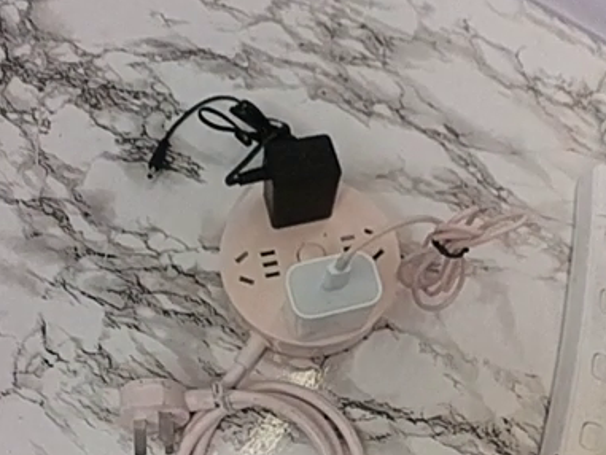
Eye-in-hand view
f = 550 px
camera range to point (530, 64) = 16.5 inches.
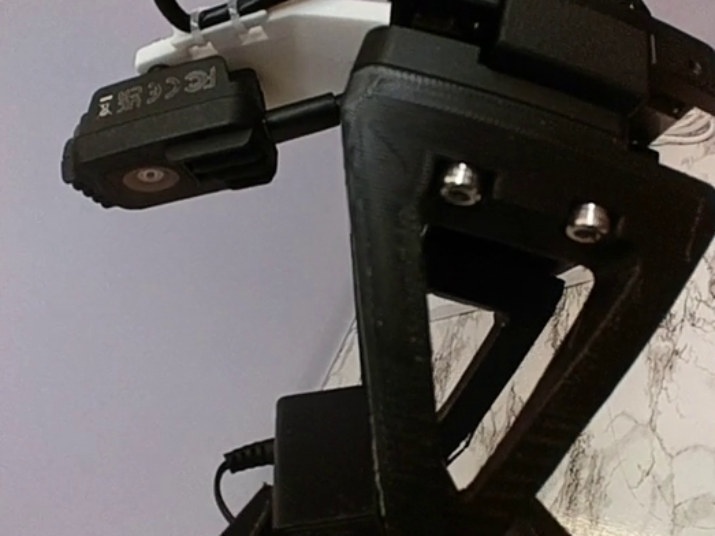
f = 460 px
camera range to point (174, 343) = 24.3 inches.
